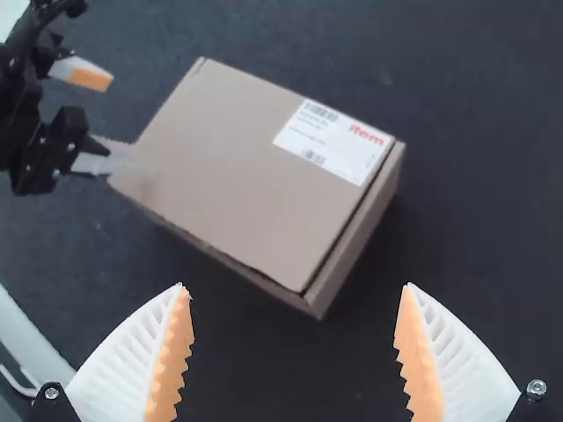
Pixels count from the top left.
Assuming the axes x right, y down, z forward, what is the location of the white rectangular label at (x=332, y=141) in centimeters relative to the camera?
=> (3.0, -5.3, 31.7)
